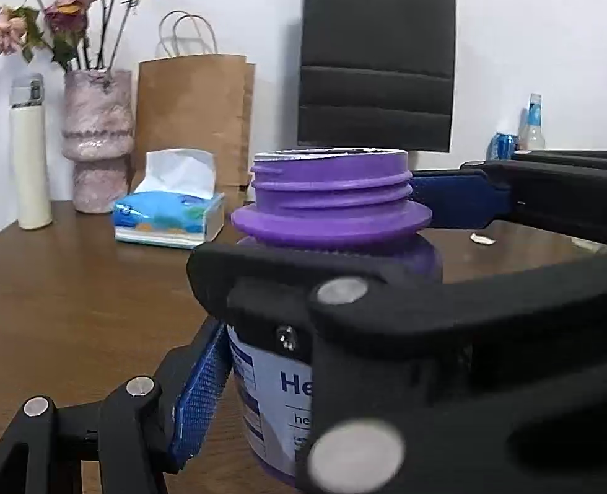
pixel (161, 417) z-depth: 7 cm.
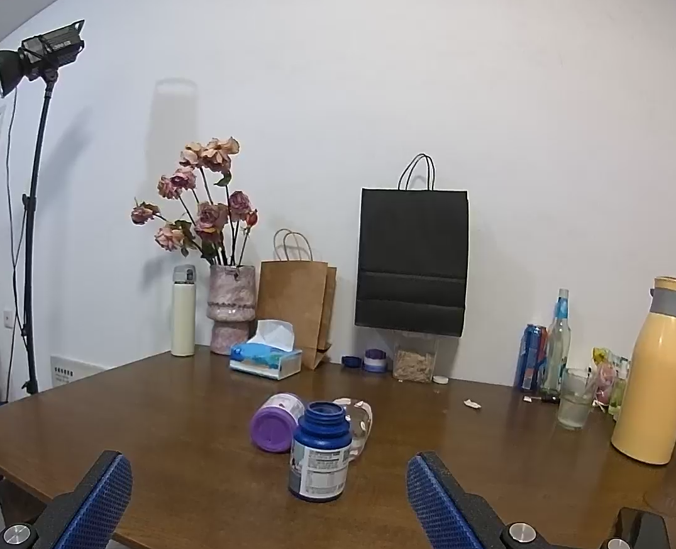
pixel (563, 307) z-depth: 87 cm.
